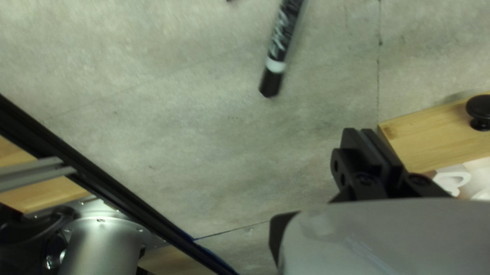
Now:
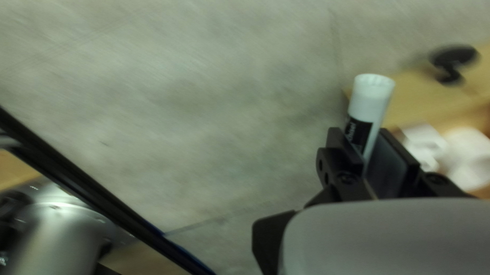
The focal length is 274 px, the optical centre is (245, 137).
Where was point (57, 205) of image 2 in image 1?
[101, 218]
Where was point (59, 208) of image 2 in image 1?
[103, 221]
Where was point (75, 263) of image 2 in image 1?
[122, 273]
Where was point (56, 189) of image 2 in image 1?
[101, 204]
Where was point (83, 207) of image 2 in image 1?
[124, 219]
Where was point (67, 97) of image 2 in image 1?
[124, 131]
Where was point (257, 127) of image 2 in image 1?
[294, 154]
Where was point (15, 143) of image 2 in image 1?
[75, 171]
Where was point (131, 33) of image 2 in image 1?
[192, 80]
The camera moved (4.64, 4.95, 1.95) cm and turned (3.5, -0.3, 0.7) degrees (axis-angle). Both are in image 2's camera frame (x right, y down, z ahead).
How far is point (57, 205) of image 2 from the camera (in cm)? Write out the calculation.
In image 1: (101, 218)
Lens distortion: small
With the camera's turn undone = (101, 218) rotated by (-3.5, 0.3, -0.7) degrees = (101, 238)
Disparity in x = 101 - 57 = 44 px
Pixels from centre = 101 - 245 = -144 px
Depth = (focal length * move right - pixels from centre * move ahead) / disparity = (274 * 4.64 - (-144) * 1.95) / 44 = (1271.36 - (-280.8)) / 44 = 1552.16 / 44 = 35.3 cm
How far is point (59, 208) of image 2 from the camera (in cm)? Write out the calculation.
In image 1: (103, 221)
Lens distortion: small
With the camera's turn undone = (103, 221) rotated by (-3.5, 0.3, -0.7) degrees = (103, 241)
Disparity in x = 103 - 59 = 44 px
Pixels from centre = 103 - 245 = -142 px
Depth = (focal length * move right - pixels from centre * move ahead) / disparity = (274 * 4.64 - (-142) * 1.95) / 44 = (1271.36 - (-276.9)) / 44 = 1548.26 / 44 = 35.2 cm
